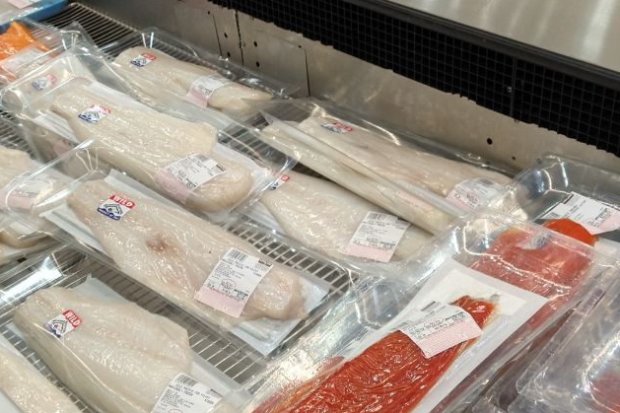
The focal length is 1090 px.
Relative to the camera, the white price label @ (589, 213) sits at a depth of 1.21 m.
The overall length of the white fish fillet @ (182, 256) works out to 0.30 m.
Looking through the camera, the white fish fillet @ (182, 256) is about 1.22 m away.
